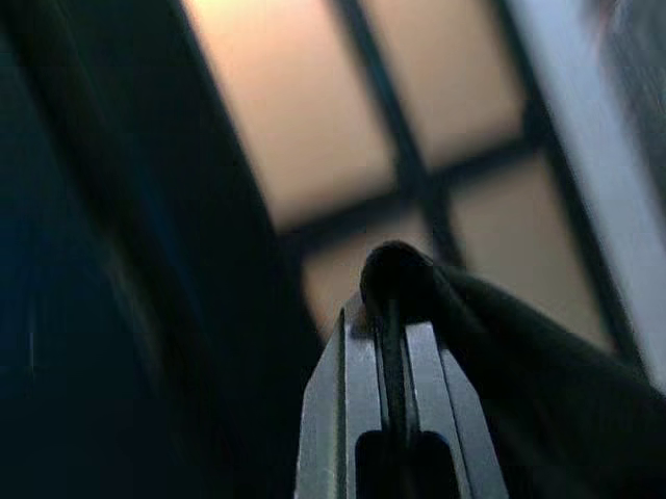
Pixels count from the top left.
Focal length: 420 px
**Checking: how far is the point at column 494, row 34 from my camera right now?
a. 32 inches
b. 17 inches**
a

**Checking: how far is the point at column 531, row 126 from my camera right now?
a. 153 inches
b. 70 inches
c. 32 inches**
c

**Checking: how far is the point at column 539, row 318 from my camera right now?
a. 4 inches
b. 5 inches
c. 8 inches**
a

